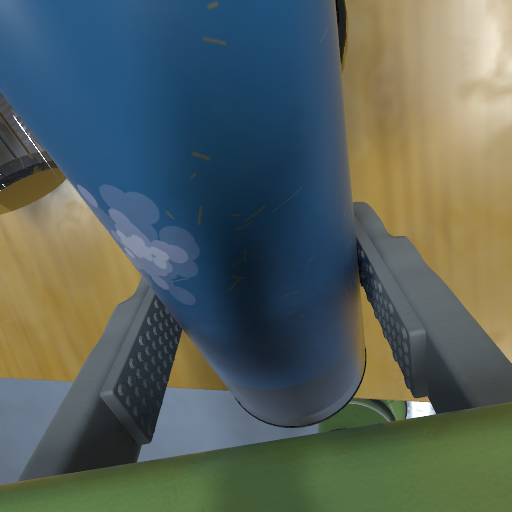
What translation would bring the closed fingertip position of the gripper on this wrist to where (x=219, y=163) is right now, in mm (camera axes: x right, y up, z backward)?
(-8, 10, 89)

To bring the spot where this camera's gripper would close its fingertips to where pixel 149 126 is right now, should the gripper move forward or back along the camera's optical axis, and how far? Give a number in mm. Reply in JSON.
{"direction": "back", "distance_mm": 95}

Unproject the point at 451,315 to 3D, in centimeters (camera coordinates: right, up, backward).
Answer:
(4.0, -1.2, -7.0)

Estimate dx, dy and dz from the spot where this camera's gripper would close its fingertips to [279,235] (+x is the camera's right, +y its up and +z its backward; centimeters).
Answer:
(0.3, -0.1, 7.5)

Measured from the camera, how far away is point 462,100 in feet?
0.589

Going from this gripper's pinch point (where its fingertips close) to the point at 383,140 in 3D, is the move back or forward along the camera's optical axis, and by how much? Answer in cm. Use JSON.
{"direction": "forward", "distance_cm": 5.1}

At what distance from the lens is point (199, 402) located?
1358 mm

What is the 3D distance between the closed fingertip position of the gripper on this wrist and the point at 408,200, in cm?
10.9

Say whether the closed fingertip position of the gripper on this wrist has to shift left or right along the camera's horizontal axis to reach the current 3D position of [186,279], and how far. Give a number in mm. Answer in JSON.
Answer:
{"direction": "left", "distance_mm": 18}

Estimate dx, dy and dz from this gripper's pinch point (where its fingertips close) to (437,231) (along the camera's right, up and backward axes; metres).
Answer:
(0.106, 0.009, -0.057)

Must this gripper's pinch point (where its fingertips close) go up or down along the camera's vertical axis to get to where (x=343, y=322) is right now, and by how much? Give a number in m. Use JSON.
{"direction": "down", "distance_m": 0.027}

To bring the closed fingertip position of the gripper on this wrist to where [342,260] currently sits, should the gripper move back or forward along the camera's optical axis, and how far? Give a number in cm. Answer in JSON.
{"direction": "back", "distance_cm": 5.4}

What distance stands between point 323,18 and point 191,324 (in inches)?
3.04

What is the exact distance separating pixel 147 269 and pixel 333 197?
0.047 meters

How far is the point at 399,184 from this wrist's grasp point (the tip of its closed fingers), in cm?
10.6

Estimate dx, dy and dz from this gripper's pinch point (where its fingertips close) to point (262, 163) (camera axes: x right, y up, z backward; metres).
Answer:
(-0.001, 0.011, 0.086)

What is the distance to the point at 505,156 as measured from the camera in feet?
0.595

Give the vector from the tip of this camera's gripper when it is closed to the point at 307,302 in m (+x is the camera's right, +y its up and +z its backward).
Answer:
(0.011, -0.018, 0.057)

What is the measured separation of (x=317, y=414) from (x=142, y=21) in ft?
0.454

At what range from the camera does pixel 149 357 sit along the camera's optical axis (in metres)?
0.100
